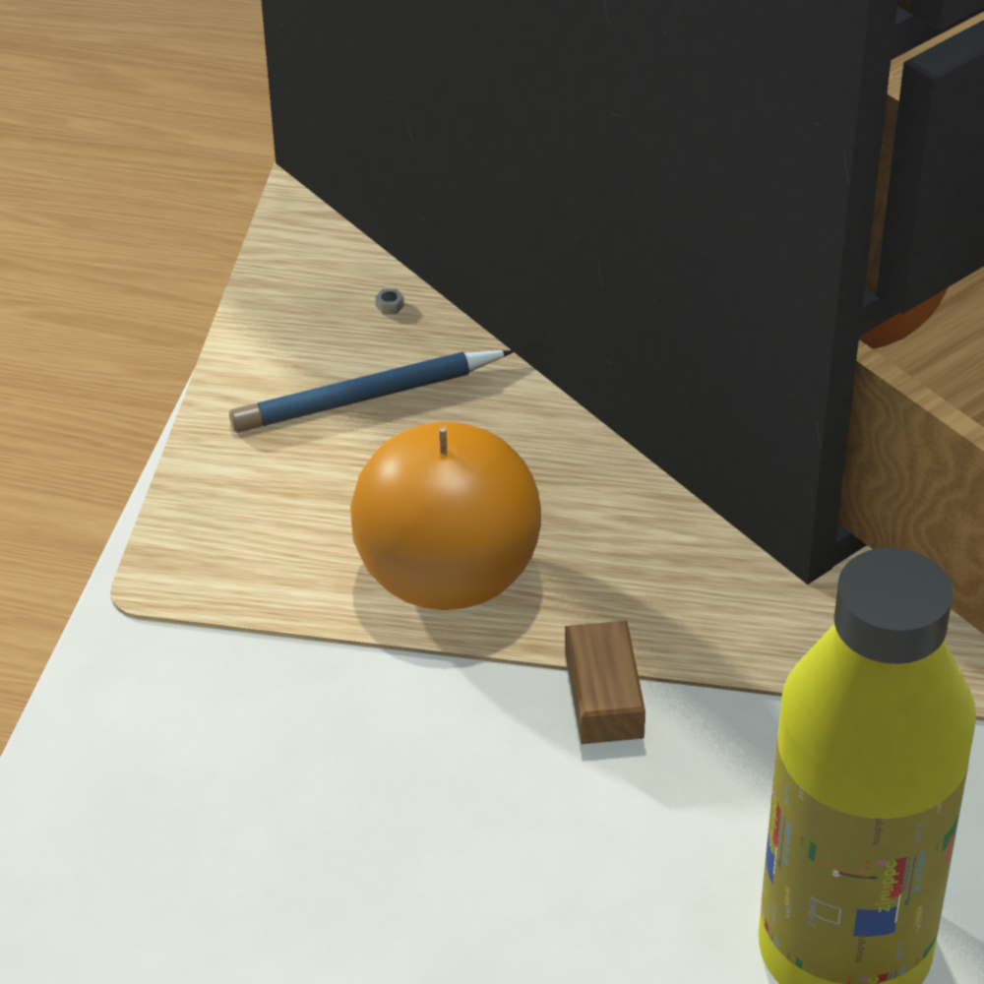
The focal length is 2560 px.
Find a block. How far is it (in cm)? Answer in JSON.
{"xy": [604, 682], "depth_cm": 83.3}
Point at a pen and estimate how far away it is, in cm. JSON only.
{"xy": [360, 389], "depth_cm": 94.9}
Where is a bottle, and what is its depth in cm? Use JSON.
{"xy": [868, 782], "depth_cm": 68.7}
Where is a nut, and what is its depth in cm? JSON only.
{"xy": [387, 297], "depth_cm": 99.6}
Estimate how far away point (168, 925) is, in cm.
78.8
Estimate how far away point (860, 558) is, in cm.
68.0
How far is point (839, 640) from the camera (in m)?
0.68
